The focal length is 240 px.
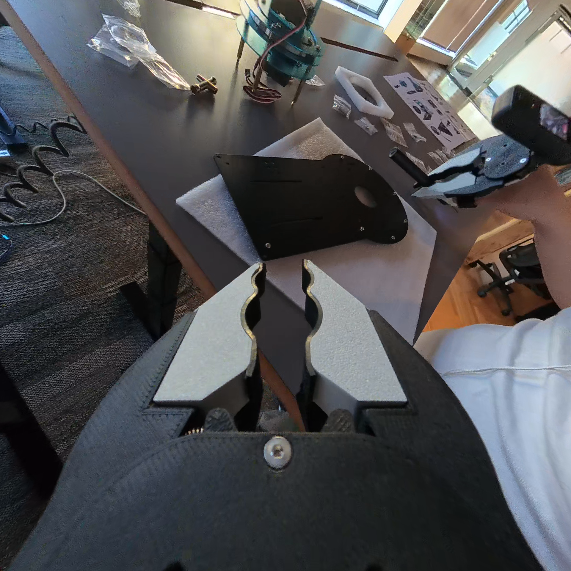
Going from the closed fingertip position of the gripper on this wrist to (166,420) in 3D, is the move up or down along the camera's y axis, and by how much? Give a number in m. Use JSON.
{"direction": "down", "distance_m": 0.048}

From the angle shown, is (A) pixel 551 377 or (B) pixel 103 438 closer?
(B) pixel 103 438

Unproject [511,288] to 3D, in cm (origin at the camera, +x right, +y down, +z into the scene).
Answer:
(263.9, 3.3, 280.3)

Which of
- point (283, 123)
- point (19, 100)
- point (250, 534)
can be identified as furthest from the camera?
point (19, 100)

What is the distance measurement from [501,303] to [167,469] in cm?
374.9

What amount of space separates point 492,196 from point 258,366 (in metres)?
0.466

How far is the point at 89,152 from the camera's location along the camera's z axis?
1.323m

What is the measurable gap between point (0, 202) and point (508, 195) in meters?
1.731

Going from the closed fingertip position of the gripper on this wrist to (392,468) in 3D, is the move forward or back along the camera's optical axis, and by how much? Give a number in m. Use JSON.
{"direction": "back", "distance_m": 0.105}

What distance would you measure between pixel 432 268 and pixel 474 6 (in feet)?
26.594

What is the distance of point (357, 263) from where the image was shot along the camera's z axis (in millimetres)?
288

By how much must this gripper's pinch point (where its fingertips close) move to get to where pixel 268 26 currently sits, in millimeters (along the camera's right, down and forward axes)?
(-20, -289, 128)

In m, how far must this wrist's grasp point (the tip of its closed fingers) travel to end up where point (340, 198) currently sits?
0.203

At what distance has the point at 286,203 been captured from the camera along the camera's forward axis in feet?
0.876

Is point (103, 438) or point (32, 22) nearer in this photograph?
point (103, 438)

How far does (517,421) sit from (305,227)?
0.848 ft

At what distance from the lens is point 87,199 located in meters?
1.213

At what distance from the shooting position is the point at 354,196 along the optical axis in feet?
1.087

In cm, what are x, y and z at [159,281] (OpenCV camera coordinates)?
(-31.2, -1.1, 59.2)

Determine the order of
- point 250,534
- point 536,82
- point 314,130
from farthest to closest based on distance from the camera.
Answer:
point 536,82 > point 314,130 > point 250,534

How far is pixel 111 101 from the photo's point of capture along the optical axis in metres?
0.229

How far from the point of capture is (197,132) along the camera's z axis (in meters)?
0.264

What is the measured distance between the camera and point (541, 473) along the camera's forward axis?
6.94 inches

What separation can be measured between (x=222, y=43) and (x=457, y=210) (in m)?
0.528

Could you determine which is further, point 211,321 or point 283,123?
point 283,123

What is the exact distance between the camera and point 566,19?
4385 millimetres

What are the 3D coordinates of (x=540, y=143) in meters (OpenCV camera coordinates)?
(0.300, -0.167, 0.282)
